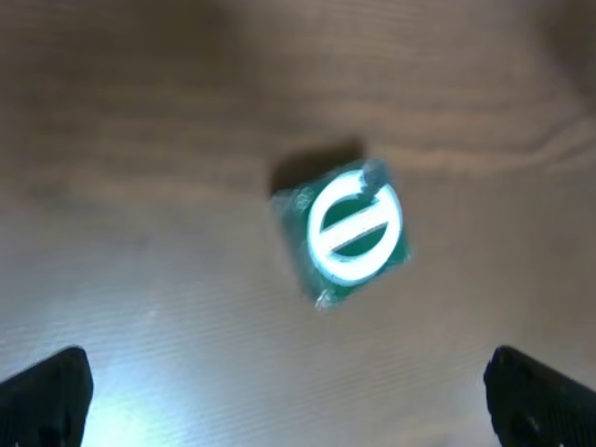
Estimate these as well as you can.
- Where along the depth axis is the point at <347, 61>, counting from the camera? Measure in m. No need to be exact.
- It's about 0.25 m away.
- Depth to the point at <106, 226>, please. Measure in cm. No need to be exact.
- Close to 19 cm.
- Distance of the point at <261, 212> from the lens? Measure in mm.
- Looks like 225 mm.
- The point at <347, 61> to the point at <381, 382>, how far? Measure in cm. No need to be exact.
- Close to 20 cm.
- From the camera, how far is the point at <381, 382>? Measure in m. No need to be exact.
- The point at <381, 382> sits about 0.26 m away.
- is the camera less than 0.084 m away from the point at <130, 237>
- No
